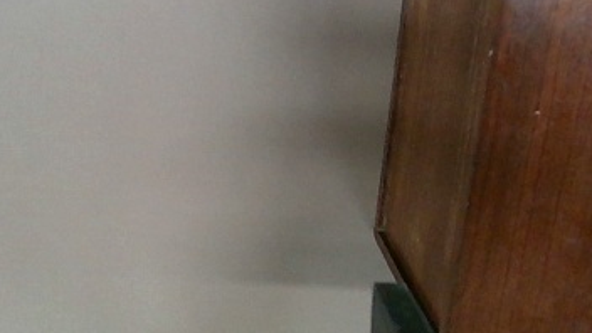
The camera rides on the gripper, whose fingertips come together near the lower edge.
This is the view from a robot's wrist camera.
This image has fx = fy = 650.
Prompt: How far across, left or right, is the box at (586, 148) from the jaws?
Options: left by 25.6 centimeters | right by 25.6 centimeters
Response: right by 25.6 centimeters

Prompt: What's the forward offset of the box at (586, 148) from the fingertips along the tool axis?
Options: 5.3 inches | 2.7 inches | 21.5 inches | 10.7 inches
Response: 10.7 inches

